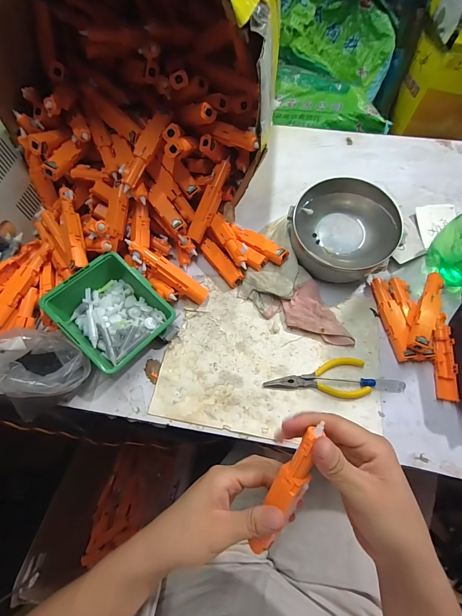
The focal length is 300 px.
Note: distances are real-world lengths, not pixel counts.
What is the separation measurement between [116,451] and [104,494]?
0.380 ft

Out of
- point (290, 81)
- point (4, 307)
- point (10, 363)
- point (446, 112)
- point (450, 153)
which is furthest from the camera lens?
point (446, 112)

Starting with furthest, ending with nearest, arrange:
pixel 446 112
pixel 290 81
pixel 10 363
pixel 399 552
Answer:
pixel 446 112 → pixel 290 81 → pixel 10 363 → pixel 399 552

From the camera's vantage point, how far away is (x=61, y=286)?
0.361m

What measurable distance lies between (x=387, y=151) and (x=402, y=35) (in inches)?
20.84

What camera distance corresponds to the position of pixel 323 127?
615 mm

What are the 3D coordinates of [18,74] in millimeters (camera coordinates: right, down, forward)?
(-260, -286, 366)

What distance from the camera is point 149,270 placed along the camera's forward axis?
0.410m

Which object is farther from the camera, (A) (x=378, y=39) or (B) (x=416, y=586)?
(A) (x=378, y=39)

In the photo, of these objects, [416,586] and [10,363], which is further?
[10,363]

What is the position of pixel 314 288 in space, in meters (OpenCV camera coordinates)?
(0.118, -0.028, 0.424)

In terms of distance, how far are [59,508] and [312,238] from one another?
785 mm

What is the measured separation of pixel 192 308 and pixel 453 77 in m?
0.952

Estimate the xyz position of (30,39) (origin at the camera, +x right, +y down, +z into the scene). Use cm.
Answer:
(-25.3, -33.8, 37.6)

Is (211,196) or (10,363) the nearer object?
(10,363)

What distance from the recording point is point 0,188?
386mm

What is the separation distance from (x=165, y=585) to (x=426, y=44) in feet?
4.329

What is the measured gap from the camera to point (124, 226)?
1.348 ft

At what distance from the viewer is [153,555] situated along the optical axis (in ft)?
0.778

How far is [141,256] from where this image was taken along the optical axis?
1.284 ft

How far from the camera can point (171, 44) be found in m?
0.384

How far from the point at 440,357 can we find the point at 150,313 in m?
0.387

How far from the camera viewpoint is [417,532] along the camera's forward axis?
0.207m
